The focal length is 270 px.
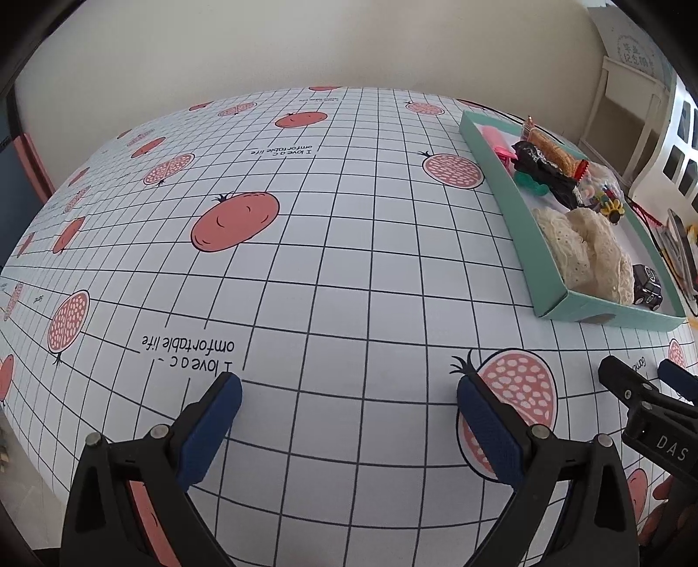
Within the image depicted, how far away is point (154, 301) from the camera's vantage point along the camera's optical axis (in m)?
0.138

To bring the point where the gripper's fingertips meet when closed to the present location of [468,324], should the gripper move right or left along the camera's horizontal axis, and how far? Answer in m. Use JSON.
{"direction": "right", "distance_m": 0.063}

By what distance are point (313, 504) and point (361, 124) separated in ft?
1.143

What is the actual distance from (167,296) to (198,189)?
119 millimetres

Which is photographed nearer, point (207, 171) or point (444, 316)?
point (444, 316)

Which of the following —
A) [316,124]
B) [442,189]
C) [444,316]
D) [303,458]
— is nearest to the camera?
[303,458]

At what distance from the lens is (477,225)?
0.173 meters

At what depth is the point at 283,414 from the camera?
106 mm

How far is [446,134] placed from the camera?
269 millimetres

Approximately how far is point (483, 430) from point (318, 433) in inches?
2.61

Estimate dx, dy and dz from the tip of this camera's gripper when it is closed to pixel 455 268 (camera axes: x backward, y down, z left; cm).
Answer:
(-2.0, -5.0, -6.4)

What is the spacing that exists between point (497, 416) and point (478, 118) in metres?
0.346

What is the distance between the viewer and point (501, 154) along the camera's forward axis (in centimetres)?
20.5

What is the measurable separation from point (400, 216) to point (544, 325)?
0.118 metres

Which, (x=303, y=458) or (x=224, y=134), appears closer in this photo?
(x=303, y=458)

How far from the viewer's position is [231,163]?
0.743 ft

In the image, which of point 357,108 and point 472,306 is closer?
point 472,306

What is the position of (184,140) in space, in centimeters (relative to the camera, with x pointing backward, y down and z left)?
(-28.9, -22.4, 23.7)

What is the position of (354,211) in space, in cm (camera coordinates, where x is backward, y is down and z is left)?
(-17.8, -5.7, -0.5)

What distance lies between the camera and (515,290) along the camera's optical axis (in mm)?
142

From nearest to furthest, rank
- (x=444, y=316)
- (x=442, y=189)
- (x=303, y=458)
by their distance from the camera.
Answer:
1. (x=303, y=458)
2. (x=444, y=316)
3. (x=442, y=189)

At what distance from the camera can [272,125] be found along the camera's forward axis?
281 mm

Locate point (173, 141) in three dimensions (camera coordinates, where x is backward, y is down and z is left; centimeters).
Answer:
(-29.6, -23.5, 26.6)

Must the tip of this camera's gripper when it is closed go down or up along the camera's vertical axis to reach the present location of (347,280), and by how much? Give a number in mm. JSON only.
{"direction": "up", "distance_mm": 43}

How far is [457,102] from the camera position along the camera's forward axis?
14.67 inches

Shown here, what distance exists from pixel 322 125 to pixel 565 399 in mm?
342

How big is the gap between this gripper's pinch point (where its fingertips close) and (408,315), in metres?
0.039
